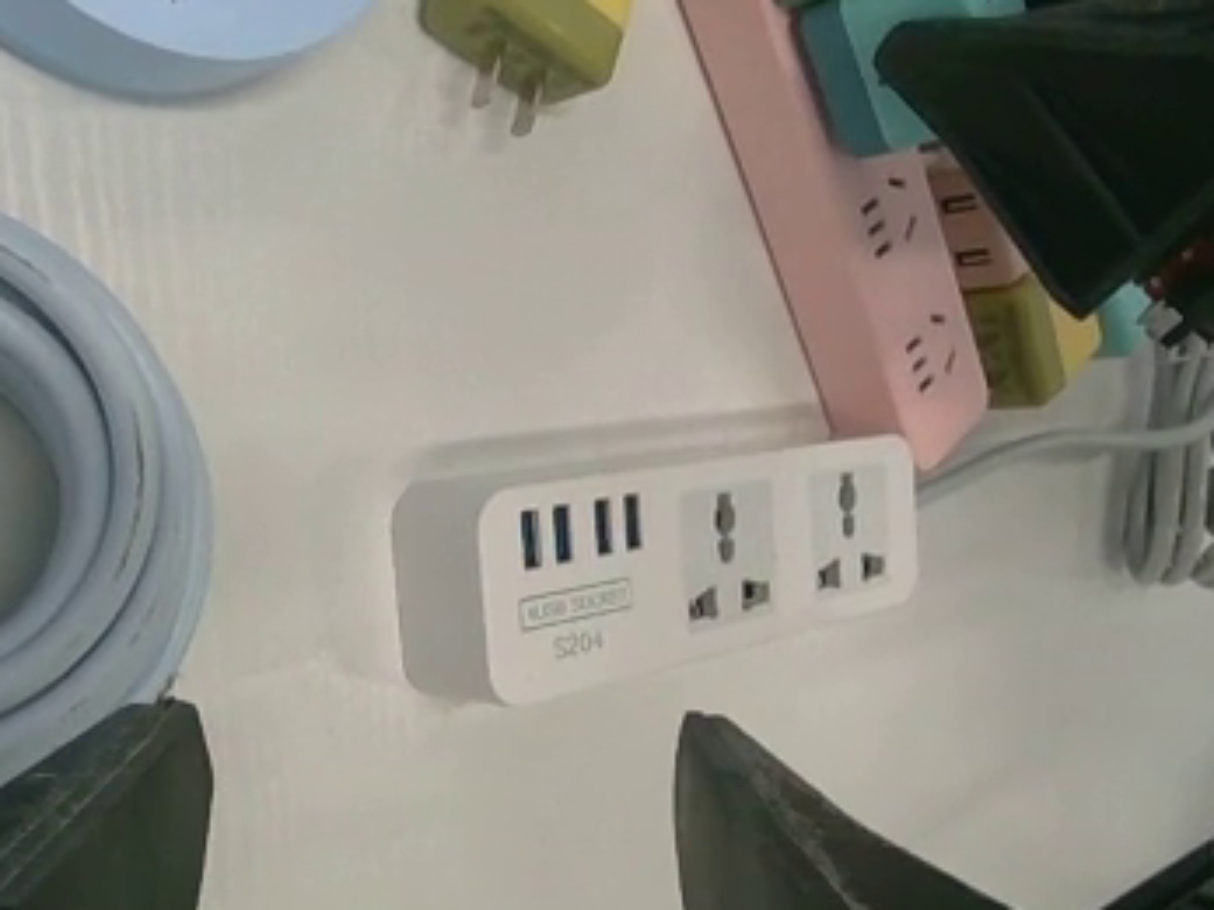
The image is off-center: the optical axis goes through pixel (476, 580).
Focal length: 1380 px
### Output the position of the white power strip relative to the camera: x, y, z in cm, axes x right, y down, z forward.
2.7, -0.1, 31.0

